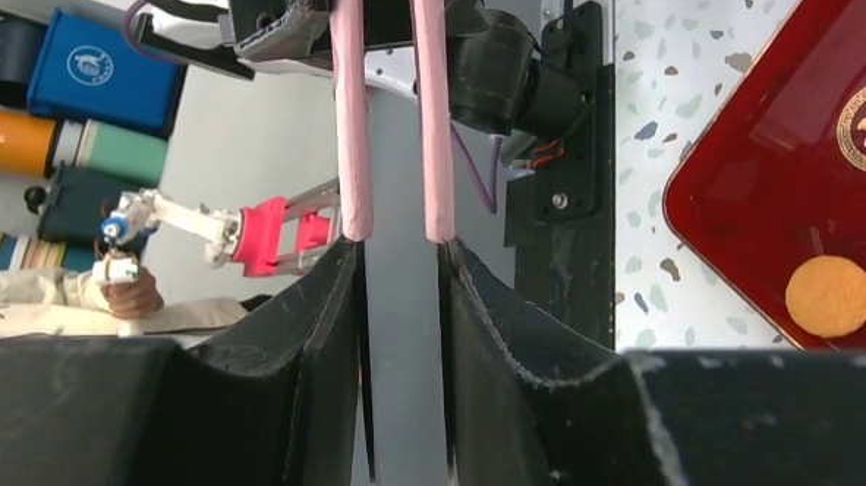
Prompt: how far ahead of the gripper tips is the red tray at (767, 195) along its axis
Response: Approximately 13.0 cm

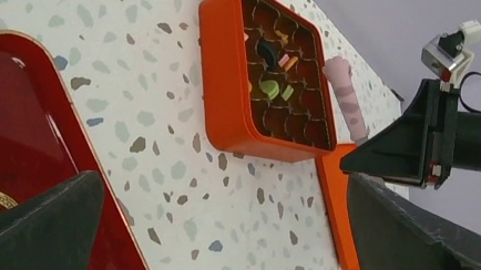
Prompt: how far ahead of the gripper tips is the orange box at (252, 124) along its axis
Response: Approximately 19.2 cm

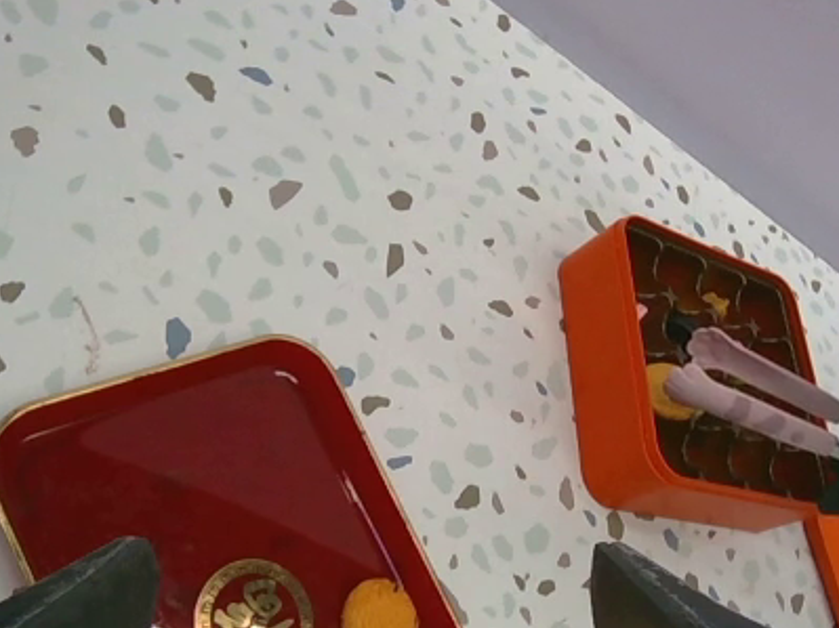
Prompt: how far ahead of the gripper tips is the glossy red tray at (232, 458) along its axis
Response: Approximately 16.4 cm

